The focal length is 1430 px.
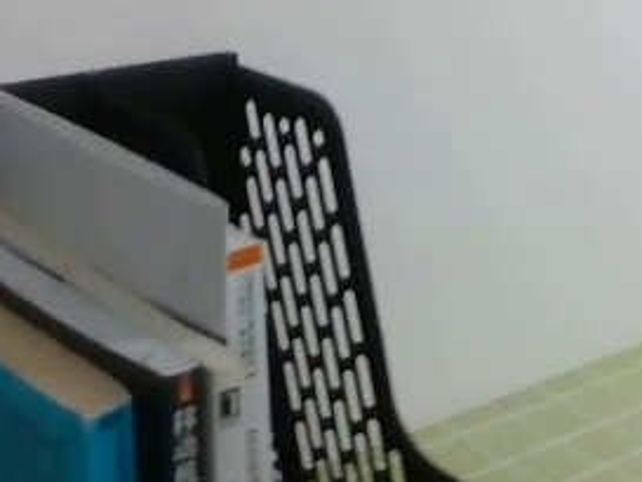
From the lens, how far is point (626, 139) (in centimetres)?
94.4

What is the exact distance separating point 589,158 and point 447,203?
0.123m

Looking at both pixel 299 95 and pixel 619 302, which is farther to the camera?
pixel 619 302

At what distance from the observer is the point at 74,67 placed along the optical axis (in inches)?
26.29

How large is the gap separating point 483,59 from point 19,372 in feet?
1.491

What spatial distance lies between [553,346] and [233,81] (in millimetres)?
361

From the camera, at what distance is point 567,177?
91.8cm

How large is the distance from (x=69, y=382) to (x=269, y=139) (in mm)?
275

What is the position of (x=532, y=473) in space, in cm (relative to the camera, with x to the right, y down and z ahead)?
(12.2, 13.5, 82.1)

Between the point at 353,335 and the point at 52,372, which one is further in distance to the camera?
the point at 353,335

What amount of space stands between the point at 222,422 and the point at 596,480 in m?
0.414

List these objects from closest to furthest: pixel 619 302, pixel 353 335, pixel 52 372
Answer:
pixel 52 372 → pixel 353 335 → pixel 619 302

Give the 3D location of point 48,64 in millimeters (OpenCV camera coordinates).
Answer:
(-125, -80, 660)

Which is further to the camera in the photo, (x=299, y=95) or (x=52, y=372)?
(x=299, y=95)

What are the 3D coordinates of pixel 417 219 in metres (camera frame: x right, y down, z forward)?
(0.057, -0.012, 0.841)

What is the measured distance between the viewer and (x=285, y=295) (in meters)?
0.704

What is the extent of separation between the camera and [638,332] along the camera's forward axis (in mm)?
1023

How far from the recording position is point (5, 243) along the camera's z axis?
0.531 meters

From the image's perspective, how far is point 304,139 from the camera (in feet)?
2.225

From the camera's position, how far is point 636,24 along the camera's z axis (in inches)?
35.85

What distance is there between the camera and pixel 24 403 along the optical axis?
0.448 meters

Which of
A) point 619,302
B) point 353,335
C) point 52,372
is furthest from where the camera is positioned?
point 619,302

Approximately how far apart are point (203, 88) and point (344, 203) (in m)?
0.093
